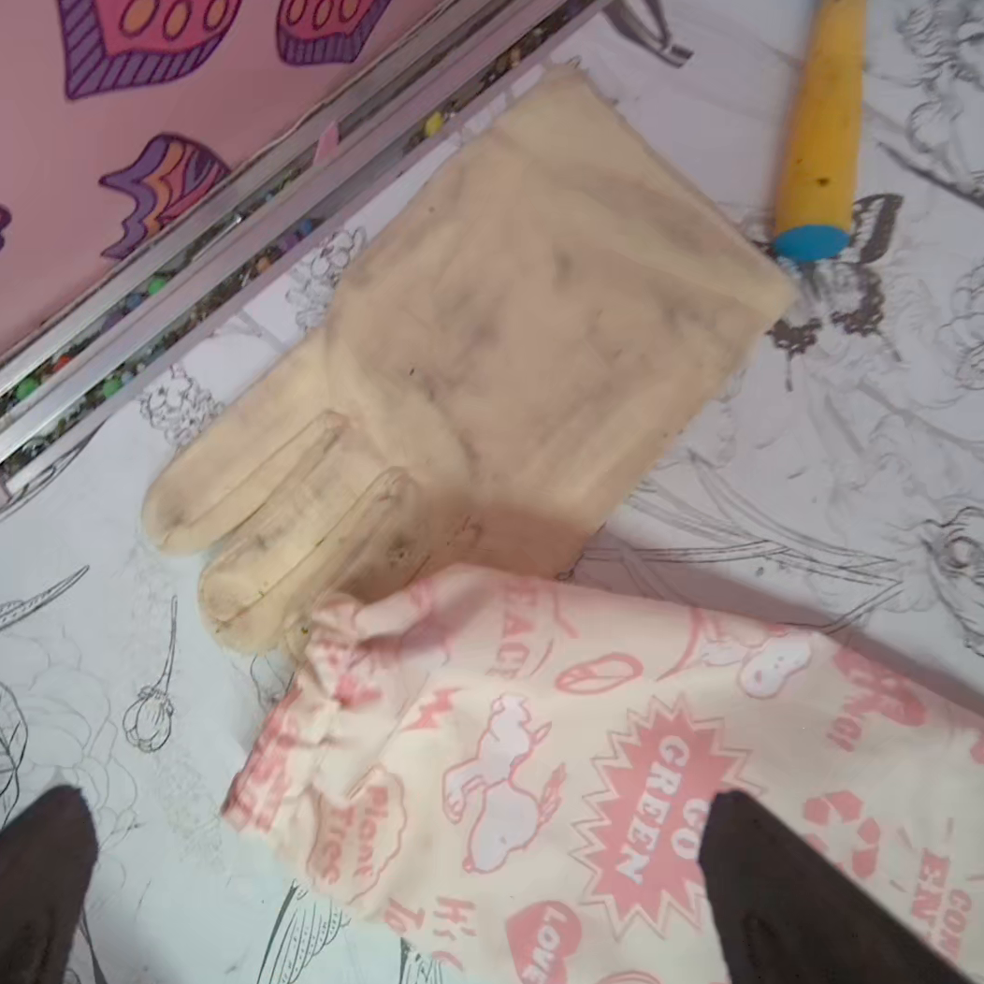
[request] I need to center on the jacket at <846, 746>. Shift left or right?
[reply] right
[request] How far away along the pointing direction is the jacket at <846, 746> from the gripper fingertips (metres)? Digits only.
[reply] 0.094
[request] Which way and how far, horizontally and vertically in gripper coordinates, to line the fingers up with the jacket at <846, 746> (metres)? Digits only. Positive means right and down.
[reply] 0.157, 0.094
